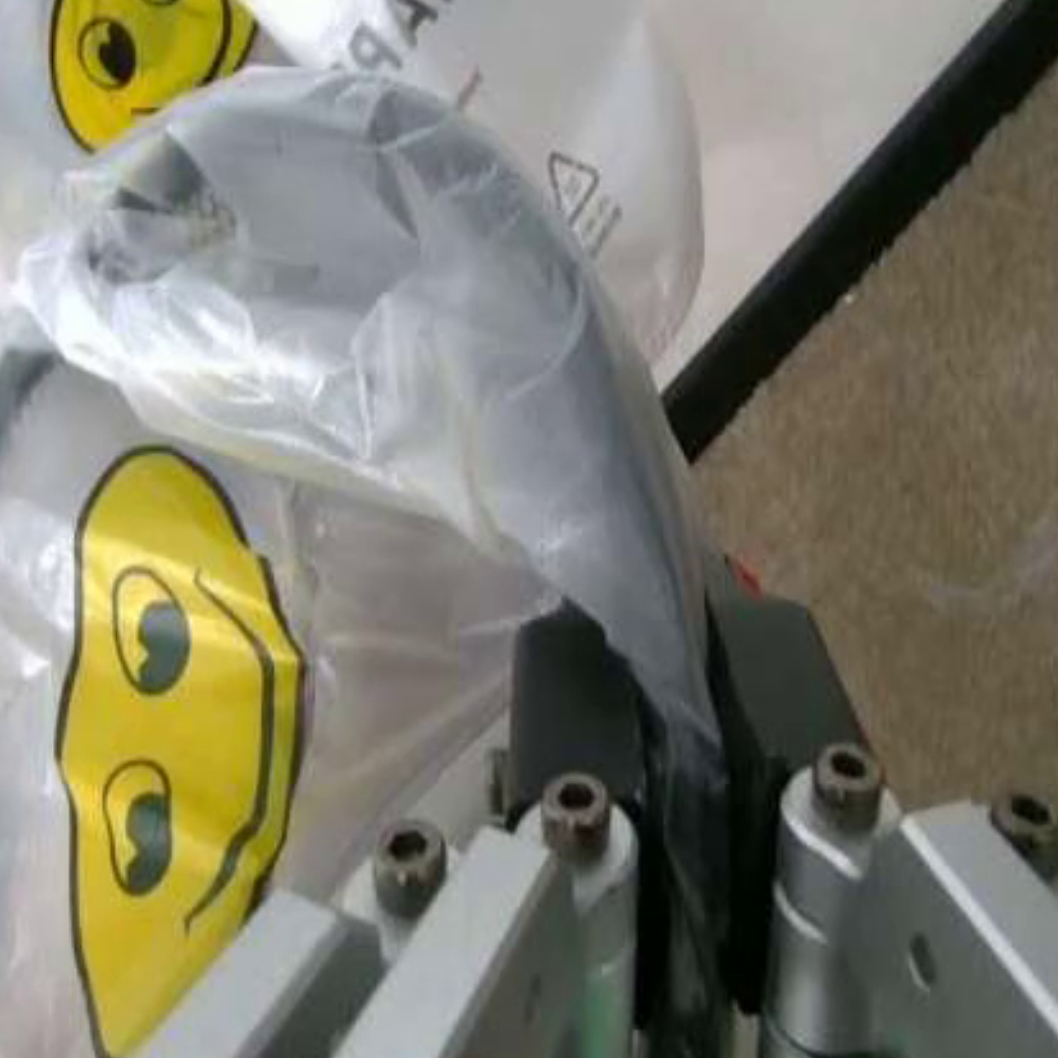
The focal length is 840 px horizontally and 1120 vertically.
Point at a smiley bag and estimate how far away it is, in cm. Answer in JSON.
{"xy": [313, 413], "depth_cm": 13.5}
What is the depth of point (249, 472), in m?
0.172
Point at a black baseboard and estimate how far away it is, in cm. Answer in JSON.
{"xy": [990, 80], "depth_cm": 45.0}
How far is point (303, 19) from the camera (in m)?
0.247
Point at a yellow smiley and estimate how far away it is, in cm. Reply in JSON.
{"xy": [178, 746], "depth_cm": 17.5}
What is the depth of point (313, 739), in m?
0.169
